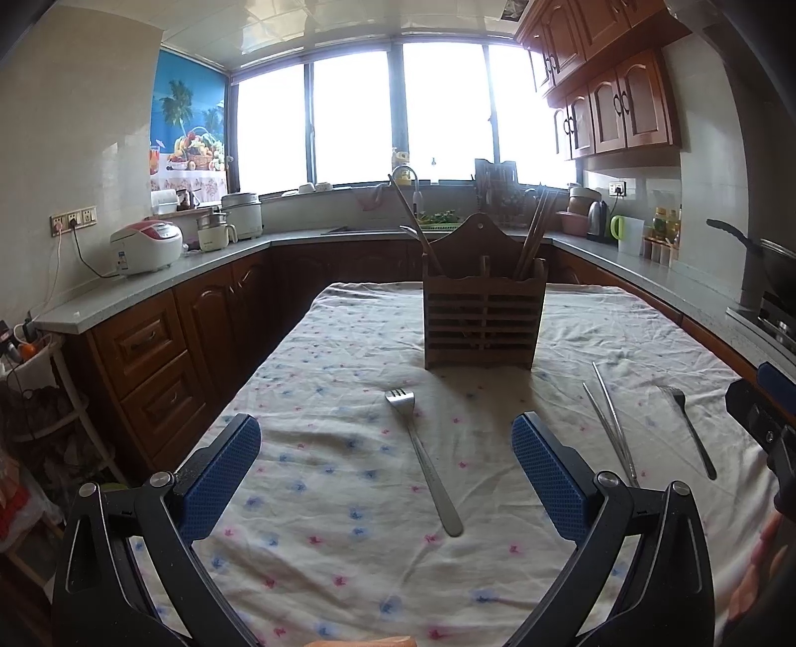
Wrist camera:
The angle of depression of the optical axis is 23 degrees.
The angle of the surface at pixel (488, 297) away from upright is 1 degree.
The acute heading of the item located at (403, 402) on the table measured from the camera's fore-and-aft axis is 17 degrees.
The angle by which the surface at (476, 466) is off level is 0 degrees.
